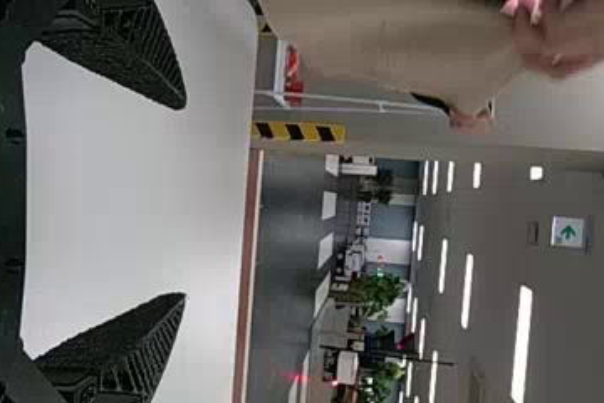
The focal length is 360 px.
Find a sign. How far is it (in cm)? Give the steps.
Position in the image: (569, 227)
Opposite edges: (567, 245), (570, 219)
Size in the image = √((570 - 567)² + (245 - 219)²) = 26 px
Actual size ≈ 21.3 cm
Depth = focal length × actual size / size in the image = 360 × 21.3 / 26 = 294.9 cm
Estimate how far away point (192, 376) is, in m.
0.481
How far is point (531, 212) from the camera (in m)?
4.007
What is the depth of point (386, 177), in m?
11.818
